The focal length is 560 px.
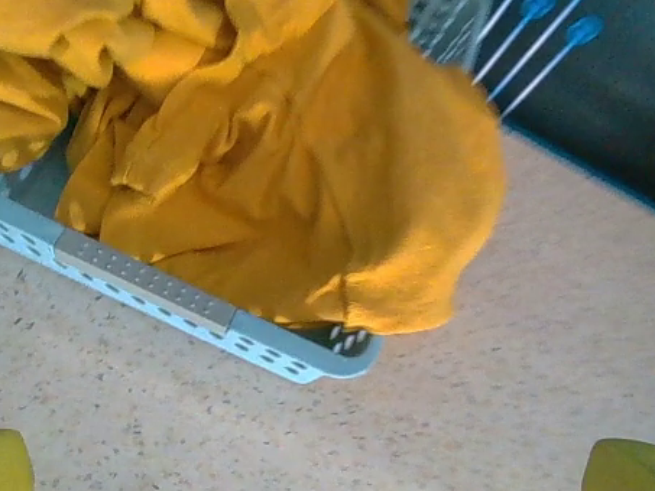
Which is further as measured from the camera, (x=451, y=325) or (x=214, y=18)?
(x=451, y=325)

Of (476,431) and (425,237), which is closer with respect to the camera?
(425,237)

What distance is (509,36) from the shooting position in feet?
1.376

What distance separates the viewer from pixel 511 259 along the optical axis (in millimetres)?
406

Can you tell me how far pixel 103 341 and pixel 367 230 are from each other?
6.01 inches

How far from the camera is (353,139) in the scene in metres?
0.296

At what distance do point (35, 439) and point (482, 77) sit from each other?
39.8 cm

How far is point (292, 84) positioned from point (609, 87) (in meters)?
0.261

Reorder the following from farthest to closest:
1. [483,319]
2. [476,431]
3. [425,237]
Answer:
1. [483,319]
2. [476,431]
3. [425,237]

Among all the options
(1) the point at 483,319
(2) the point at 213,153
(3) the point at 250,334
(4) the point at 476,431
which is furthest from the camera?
(1) the point at 483,319

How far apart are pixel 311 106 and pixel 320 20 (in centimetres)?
4.8

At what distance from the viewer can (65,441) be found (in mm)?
269

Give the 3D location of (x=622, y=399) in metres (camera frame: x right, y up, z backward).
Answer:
(0.199, -0.104, -0.386)

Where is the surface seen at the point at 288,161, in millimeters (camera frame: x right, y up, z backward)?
(-21, 44, -293)

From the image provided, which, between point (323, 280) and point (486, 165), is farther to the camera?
point (486, 165)

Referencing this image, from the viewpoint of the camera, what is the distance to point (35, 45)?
0.217m

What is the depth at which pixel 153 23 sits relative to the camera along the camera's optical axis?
27.0cm

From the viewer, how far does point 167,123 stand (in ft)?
0.917

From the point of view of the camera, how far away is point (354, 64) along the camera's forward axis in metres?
0.309

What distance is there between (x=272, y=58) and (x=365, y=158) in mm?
75

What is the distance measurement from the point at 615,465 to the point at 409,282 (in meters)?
0.175

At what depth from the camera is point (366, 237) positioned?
267 mm

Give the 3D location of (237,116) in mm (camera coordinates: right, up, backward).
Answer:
(-46, 66, -289)
